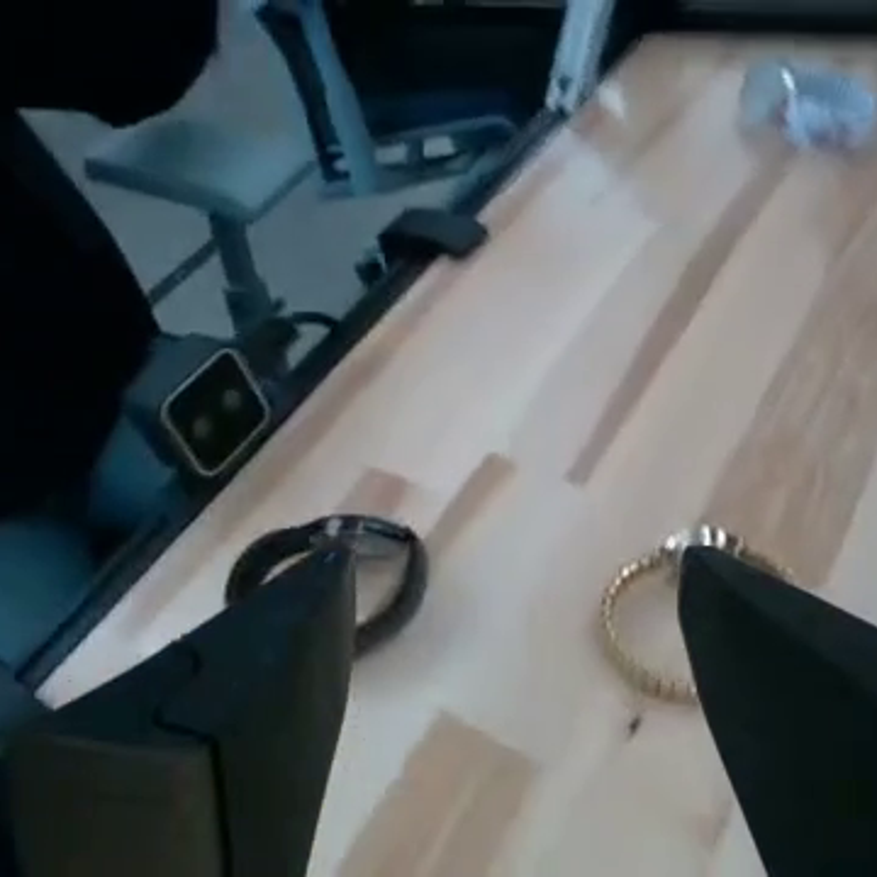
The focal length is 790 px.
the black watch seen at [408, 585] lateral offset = left: 0.02 metres
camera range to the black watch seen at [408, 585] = 0.27 metres
